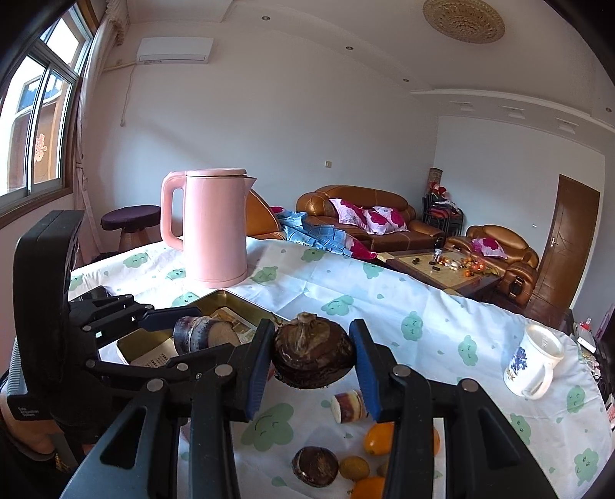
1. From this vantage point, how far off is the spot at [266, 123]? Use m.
2.28
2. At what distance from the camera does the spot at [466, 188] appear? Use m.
3.47
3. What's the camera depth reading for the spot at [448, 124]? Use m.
3.48
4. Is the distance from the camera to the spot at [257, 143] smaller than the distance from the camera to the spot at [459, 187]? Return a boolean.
true
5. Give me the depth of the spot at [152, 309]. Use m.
0.16
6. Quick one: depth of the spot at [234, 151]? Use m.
2.24
